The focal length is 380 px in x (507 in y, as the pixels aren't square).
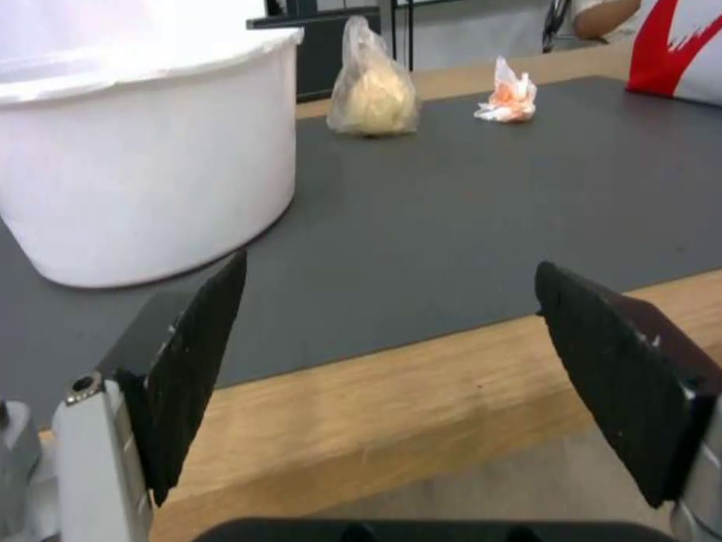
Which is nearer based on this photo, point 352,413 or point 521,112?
point 352,413

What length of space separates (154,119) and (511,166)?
0.26 meters

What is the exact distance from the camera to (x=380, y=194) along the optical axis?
0.957 ft

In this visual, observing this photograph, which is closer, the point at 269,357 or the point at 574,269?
the point at 269,357

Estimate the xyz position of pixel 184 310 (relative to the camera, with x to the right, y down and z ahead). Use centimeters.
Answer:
(-4.3, 0.7, 9.1)

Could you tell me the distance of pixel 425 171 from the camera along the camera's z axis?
0.32m

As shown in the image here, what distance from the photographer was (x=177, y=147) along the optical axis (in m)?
0.19

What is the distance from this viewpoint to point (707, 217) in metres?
0.23

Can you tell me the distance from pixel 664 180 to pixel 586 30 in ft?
6.26

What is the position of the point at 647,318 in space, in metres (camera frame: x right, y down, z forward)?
(0.065, 0.008, 0.085)

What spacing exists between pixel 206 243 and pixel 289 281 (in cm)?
5.3

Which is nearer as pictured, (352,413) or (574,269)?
(352,413)

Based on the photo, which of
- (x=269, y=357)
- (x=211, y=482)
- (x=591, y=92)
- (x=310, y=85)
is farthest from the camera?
(x=310, y=85)

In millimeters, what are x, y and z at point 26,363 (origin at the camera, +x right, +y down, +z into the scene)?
(-159, 33, 177)

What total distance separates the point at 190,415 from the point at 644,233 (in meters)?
0.25

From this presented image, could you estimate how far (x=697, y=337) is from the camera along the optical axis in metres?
0.16

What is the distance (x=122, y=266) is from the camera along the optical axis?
0.671ft

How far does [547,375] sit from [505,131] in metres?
0.28

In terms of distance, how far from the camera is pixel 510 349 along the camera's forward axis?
0.16 m

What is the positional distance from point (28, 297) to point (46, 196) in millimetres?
67

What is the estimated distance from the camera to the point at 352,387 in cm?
15.5

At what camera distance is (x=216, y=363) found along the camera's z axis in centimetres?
10.8

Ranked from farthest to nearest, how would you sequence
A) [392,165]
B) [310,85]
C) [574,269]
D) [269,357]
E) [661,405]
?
[310,85]
[392,165]
[574,269]
[269,357]
[661,405]
